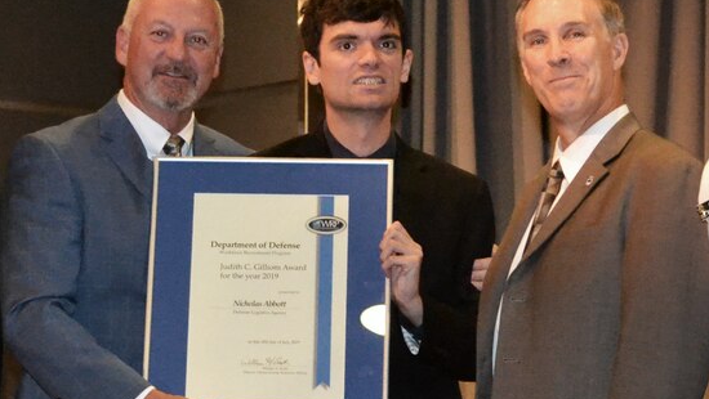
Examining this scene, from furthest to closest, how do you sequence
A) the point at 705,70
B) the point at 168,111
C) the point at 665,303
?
the point at 705,70, the point at 168,111, the point at 665,303

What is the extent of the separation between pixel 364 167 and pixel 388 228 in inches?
5.3

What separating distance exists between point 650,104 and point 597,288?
2.33 meters

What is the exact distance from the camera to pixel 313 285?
9.36ft

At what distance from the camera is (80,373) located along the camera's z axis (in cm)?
269

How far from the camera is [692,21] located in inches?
189

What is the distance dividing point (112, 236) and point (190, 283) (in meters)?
0.18

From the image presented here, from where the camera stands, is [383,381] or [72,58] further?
[72,58]

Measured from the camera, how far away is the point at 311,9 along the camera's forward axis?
3147mm

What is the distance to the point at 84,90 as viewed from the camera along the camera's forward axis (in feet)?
17.9

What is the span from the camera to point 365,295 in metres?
2.83

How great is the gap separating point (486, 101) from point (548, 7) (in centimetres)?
229

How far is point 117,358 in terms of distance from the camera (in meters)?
2.78

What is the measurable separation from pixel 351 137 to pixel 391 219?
0.28 metres

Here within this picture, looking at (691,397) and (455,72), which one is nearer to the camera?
(691,397)

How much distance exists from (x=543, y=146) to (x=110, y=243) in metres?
2.49

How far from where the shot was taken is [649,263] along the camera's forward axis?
8.44 ft

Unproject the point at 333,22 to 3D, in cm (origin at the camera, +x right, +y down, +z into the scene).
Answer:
(-4, -37, 306)

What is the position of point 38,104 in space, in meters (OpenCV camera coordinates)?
(-1.16, -0.35, 5.37)

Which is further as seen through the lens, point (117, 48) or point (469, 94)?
point (469, 94)

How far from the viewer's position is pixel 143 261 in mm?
2886

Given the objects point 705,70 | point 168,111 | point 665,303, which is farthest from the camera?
point 705,70

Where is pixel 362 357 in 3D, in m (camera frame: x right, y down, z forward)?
(0.02, 0.31, 2.80)
